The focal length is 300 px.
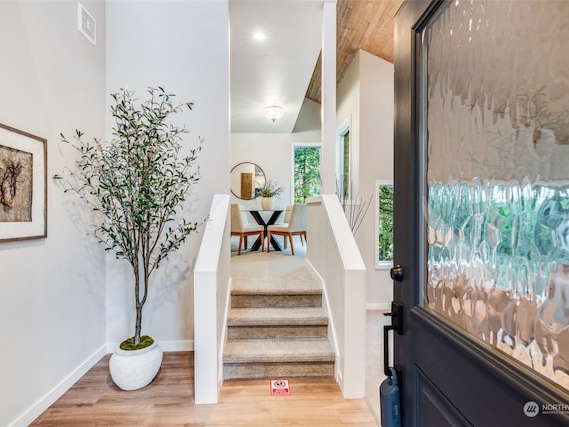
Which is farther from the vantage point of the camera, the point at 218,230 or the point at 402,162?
the point at 218,230

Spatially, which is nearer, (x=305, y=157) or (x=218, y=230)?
(x=218, y=230)

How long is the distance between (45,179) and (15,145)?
307mm

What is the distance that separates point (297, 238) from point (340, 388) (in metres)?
5.04

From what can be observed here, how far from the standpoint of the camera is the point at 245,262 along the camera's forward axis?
4.04m

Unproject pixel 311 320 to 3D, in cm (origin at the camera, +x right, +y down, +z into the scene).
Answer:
(23, 90, 254)

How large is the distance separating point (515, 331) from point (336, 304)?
72.1 inches

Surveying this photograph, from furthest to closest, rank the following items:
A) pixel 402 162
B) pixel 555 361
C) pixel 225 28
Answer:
pixel 225 28
pixel 402 162
pixel 555 361

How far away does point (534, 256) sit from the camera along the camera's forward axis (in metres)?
0.56

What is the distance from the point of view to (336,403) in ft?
6.71

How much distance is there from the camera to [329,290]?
102 inches

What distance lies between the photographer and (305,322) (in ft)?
8.34

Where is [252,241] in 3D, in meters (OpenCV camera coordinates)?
(-0.70, 0.61, 6.54)

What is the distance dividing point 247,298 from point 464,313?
7.21 ft

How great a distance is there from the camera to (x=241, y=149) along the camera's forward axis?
6991mm

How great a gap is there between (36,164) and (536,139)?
2.46 meters

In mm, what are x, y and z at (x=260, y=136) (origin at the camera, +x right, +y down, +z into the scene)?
(-566, -1803, 7028)

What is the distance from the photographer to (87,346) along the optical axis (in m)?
2.41

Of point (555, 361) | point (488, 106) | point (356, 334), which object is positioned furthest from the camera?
point (356, 334)

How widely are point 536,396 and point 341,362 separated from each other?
1882mm

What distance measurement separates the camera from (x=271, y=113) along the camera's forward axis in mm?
5422

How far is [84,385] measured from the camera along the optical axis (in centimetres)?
220

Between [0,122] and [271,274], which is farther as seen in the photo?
[271,274]
